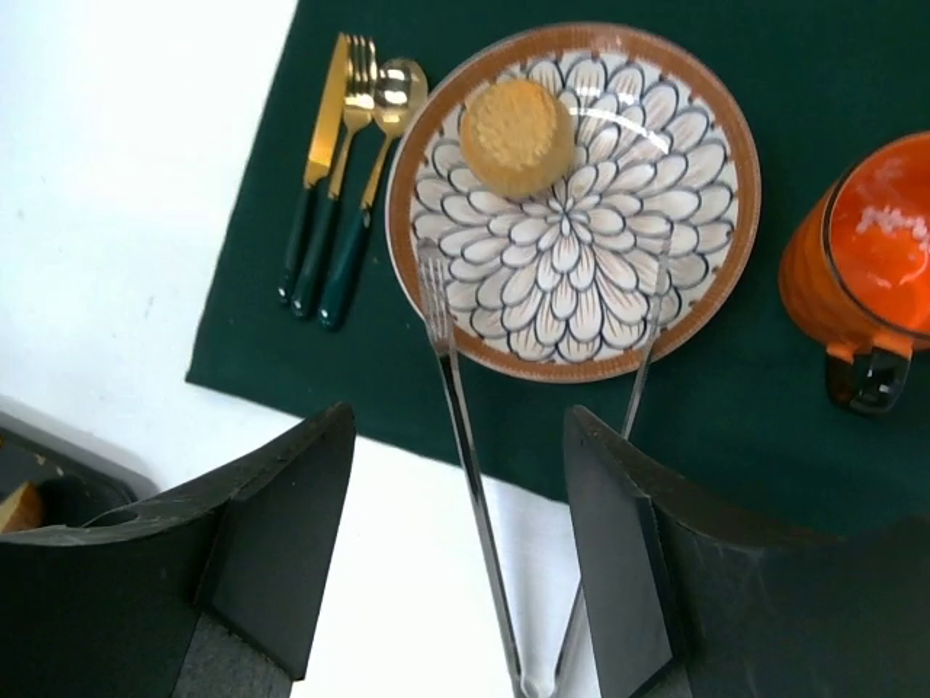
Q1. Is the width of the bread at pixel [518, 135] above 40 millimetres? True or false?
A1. True.

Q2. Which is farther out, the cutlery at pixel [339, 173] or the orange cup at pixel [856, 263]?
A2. The cutlery.

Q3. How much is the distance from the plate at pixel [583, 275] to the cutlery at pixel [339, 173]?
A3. 17.9 centimetres.

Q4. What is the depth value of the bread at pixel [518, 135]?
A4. 31.6 centimetres.

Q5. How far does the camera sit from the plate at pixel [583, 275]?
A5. 33.4 centimetres.

